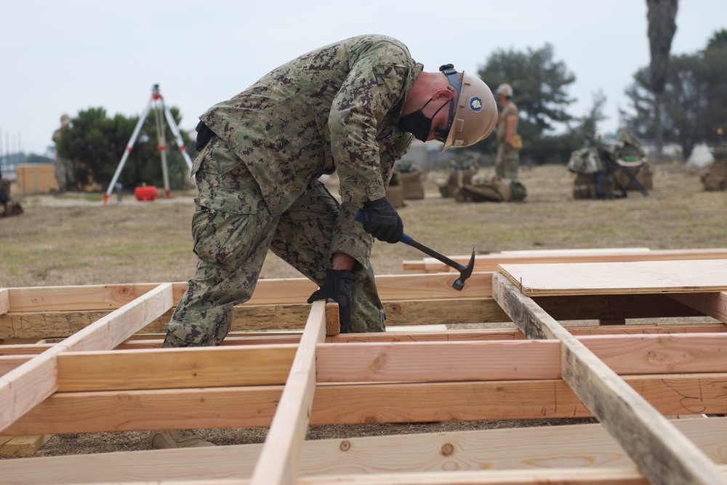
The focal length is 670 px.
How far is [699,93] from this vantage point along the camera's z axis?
31609mm

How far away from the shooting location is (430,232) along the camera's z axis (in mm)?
10133

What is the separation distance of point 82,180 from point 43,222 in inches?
282

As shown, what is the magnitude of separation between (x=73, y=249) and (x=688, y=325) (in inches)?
339

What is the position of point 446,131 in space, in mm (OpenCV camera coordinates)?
(342, -457, 2750)

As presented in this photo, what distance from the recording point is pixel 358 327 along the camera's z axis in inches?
120

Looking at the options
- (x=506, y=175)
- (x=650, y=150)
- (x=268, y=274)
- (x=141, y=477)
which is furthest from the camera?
(x=650, y=150)

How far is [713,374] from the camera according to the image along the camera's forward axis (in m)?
2.16

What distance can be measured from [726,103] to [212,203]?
3347cm

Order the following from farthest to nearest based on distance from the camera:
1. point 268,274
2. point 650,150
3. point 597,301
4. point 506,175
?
1. point 650,150
2. point 506,175
3. point 268,274
4. point 597,301

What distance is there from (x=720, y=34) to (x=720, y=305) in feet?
129

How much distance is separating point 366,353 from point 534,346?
20.3 inches

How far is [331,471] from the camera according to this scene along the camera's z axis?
7.70 feet

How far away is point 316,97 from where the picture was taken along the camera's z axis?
9.11 feet

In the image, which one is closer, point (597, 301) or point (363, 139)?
point (363, 139)

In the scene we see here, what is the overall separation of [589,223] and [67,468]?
9.58 meters

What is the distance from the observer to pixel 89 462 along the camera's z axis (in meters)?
2.31

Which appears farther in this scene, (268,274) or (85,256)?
(85,256)

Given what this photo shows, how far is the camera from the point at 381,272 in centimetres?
688

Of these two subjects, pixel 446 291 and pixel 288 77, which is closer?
pixel 288 77

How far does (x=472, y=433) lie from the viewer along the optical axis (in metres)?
2.39

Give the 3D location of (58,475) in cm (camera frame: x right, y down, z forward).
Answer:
(-106, 81, 232)

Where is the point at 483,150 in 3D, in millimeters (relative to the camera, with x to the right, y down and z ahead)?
(5134, -3964, 28719)
